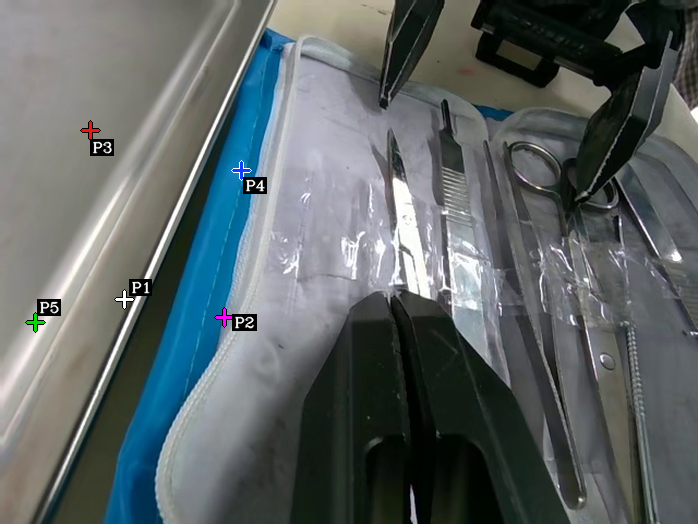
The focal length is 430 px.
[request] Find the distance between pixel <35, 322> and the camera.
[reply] About 98 millimeters.
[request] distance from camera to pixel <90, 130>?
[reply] About 128 millimeters.
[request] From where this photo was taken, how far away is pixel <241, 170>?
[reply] About 110 millimeters.
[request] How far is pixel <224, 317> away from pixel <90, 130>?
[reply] About 83 millimeters.
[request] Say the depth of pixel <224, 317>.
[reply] About 89 millimeters.
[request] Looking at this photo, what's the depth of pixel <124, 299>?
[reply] About 83 millimeters.
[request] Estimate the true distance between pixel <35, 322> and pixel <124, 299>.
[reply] About 34 millimeters.
